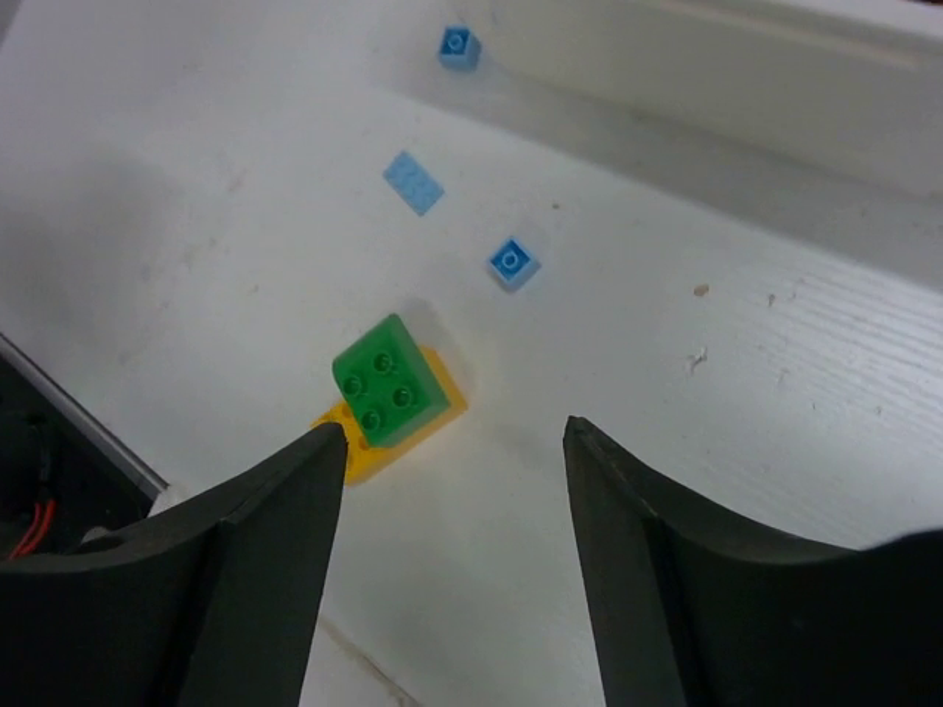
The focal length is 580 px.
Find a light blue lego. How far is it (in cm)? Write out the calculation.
Pixel: (460, 50)
Edges: (456, 70), (464, 27)
Size in pixels = √((464 - 456)² + (70 - 27)²) = 44 px
Physical size ≈ 1.9 cm
Distance from the camera = focal length · physical size / size in pixels = 580 · 1.9 / 44 = 25.0 cm
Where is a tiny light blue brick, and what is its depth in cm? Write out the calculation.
Pixel: (407, 177)
Edges: (400, 195), (425, 170)
Size in pixels = √((425 - 400)² + (195 - 170)²) = 35 px
Physical size ≈ 1.7 cm
Distance from the camera = focal length · physical size / size in pixels = 580 · 1.7 / 35 = 28.2 cm
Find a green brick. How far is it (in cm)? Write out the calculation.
Pixel: (388, 383)
Edges: (360, 339), (414, 431)
Size in pixels = √((414 - 360)² + (431 - 339)²) = 107 px
Physical size ≈ 4.2 cm
Distance from the camera = focal length · physical size / size in pixels = 580 · 4.2 / 107 = 22.8 cm
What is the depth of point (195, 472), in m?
0.305
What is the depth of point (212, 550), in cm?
7.7
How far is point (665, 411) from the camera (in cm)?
22.1
